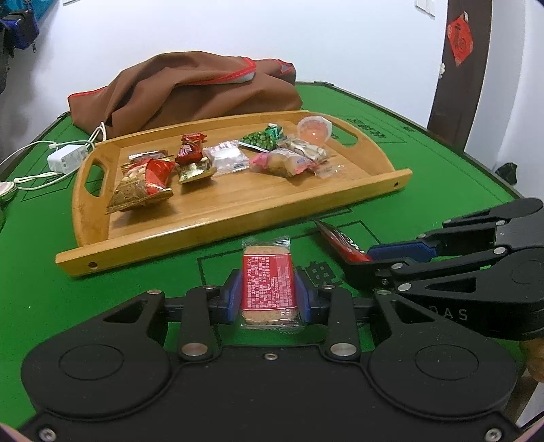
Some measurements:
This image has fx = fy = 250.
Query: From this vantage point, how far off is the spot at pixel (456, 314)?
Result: Approx. 7.8 centimetres.
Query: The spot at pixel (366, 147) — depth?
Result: Approx. 31.8 centimetres.
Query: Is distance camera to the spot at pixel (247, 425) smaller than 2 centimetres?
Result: No.
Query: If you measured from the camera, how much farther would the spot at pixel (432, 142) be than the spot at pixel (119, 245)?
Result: Approx. 32.1 centimetres.
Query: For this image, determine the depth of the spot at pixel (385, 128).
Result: Approx. 51.4 centimetres.
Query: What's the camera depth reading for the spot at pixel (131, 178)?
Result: Approx. 20.2 centimetres.
